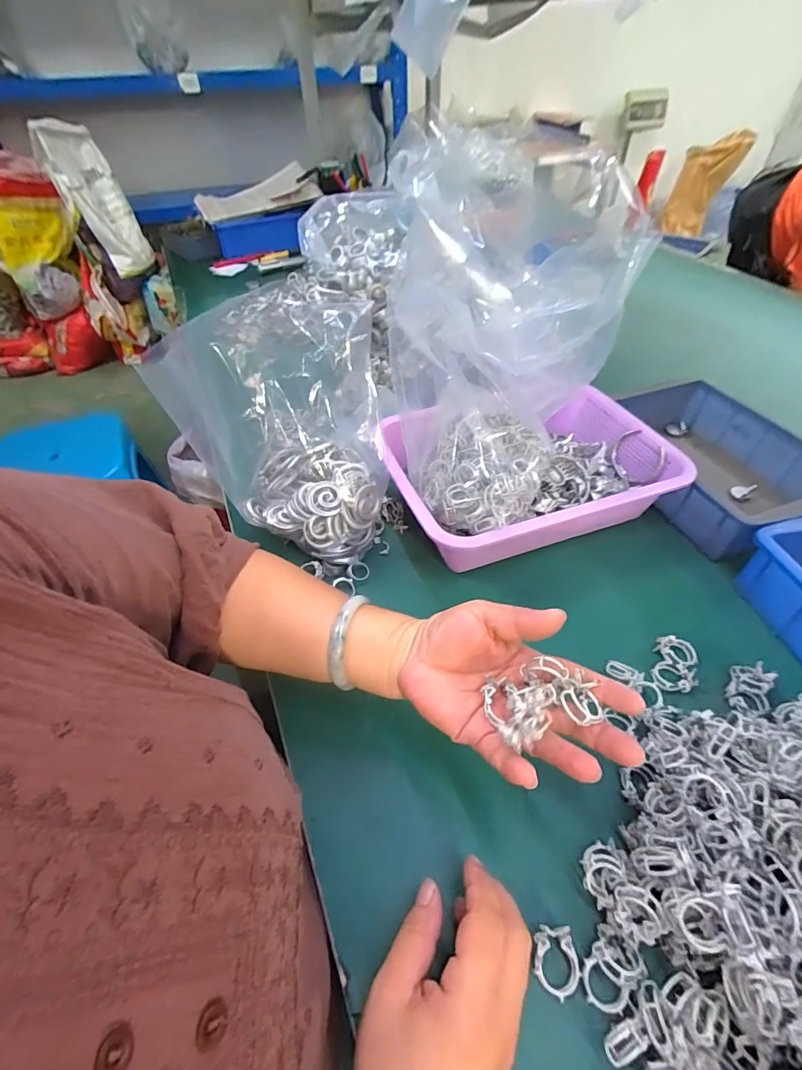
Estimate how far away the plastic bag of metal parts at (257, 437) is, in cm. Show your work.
Edges: (332, 290), (332, 575)
True size ≈ 27.0 cm
Apparent size = 575 - 290 = 285 px
Focal length ≈ 460 px
Depth = focal length × true size / apparent size = 460 × 27.0 / 285 = 43.6 cm
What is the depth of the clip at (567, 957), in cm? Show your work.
Edges: (560, 926), (560, 1002)
True size ≈ 4.5 cm
Apparent size = 1002 - 926 = 76 px
Depth = focal length × true size / apparent size = 460 × 4.5 / 76 = 27.2 cm
